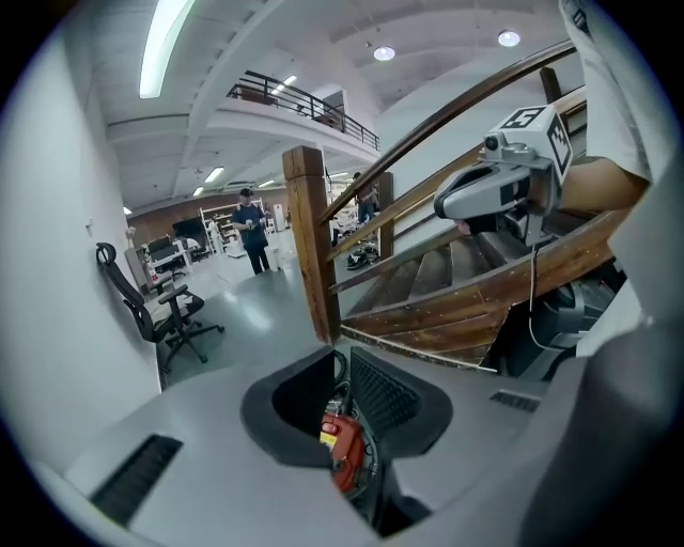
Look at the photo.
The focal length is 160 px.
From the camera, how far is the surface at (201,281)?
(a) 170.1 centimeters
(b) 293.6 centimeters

b

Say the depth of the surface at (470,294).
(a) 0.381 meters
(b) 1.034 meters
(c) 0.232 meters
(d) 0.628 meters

d

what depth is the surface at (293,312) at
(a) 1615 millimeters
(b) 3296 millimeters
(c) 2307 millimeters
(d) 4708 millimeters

a

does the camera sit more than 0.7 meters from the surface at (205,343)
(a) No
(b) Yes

b

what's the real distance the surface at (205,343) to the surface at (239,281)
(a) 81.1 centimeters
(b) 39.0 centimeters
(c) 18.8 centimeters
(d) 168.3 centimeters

d

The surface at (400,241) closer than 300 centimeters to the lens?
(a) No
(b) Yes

b

